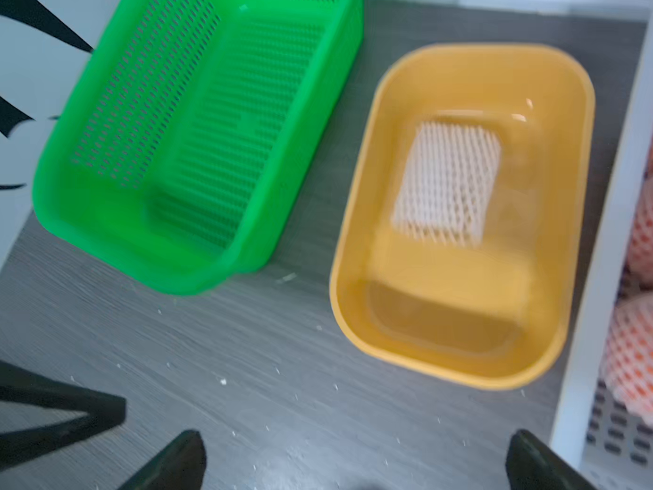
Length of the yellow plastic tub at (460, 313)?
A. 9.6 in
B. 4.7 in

A. 9.6 in

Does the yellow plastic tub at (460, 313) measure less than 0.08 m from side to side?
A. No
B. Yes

A. No

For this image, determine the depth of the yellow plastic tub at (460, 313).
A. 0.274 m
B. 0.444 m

A. 0.274 m

